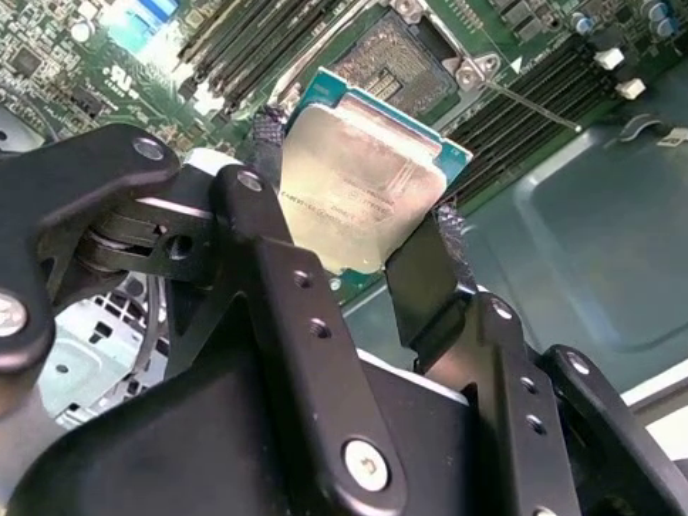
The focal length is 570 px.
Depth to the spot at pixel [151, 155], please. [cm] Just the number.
10.0
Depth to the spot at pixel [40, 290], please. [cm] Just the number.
6.5
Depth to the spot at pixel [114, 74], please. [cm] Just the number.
26.5
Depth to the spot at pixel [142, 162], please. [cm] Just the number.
9.6
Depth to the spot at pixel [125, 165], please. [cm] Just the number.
9.3
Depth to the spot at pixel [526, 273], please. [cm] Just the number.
26.8
